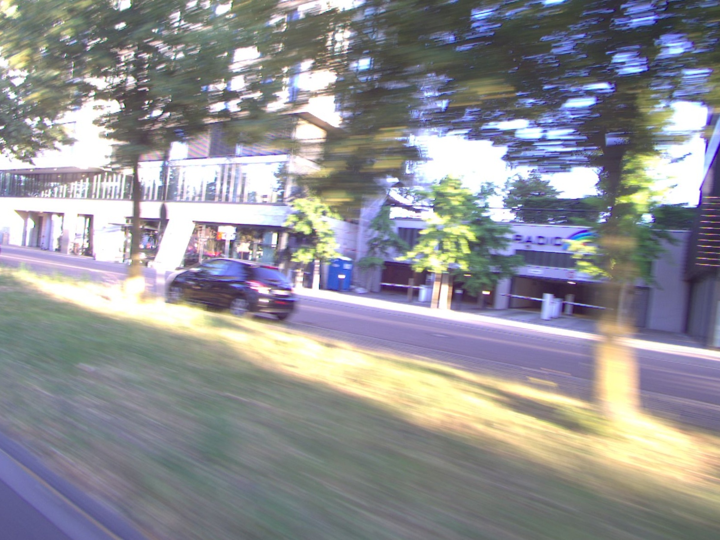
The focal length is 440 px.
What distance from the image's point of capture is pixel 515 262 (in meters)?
25.2

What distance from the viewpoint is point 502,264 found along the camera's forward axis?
2534 cm

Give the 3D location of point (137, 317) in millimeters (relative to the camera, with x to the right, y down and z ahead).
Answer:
(-4475, 939, 9158)

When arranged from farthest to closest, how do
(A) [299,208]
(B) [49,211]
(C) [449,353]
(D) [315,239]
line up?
(B) [49,211]
(D) [315,239]
(A) [299,208]
(C) [449,353]

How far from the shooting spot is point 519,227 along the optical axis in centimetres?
2865

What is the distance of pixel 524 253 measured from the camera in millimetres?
31456

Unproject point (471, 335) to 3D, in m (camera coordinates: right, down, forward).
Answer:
(3.38, 1.92, 13.24)

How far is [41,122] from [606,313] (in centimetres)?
1954

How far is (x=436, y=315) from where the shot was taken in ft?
60.7

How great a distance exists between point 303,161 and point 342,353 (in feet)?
10.3

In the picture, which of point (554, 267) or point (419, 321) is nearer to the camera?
point (419, 321)

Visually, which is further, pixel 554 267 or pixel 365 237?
pixel 365 237

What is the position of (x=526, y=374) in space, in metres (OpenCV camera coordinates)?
(3.19, 1.92, 8.30)

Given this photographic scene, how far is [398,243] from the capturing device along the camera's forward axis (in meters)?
29.8

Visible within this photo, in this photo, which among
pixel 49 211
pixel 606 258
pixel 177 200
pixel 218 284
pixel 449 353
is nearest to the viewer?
pixel 606 258

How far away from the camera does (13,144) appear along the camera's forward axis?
586 inches

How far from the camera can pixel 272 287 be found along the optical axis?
37.1ft

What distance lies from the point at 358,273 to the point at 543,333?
18.3 meters

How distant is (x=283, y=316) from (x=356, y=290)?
17.4 metres

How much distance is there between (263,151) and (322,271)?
23735mm

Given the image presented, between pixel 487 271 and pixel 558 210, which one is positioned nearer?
pixel 487 271

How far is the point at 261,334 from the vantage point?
861 cm

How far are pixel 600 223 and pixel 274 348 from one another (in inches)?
204
